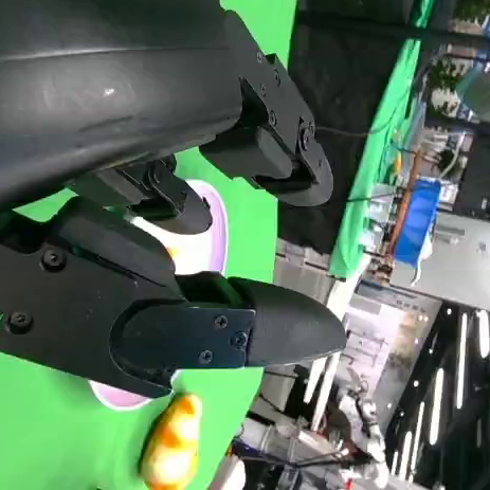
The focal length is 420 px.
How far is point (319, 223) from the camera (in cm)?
116.5
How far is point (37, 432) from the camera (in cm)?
27.9
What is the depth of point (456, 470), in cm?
411.2
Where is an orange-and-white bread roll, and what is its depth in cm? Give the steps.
Location: (170, 455)
Edges: (149, 440), (198, 444)
Apparent span = sqrt((198 - 149)^2 + (444 - 440)^2) = 49 px
Actual span: about 5.3 cm
Depth = focal length * actual span / apparent span = 420 * 5.3 / 49 = 45.4 cm
